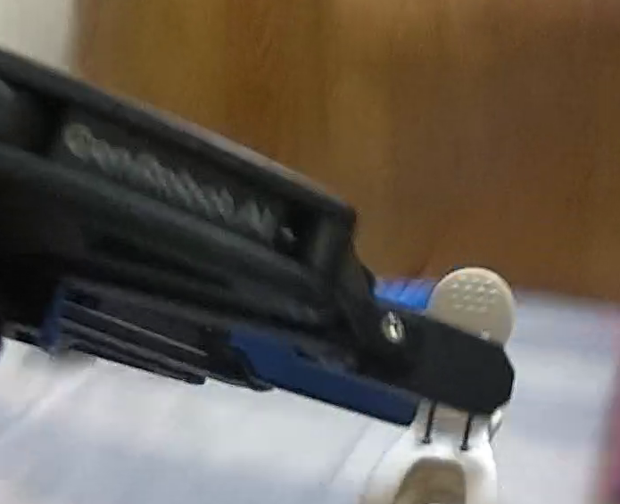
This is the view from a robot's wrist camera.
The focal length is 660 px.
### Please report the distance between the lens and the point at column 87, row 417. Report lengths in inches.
12.8

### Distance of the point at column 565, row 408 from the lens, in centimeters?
29.4

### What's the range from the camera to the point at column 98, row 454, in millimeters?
280

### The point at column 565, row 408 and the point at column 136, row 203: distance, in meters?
0.265

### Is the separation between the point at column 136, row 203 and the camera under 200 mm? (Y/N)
Y

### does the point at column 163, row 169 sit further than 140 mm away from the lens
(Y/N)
N

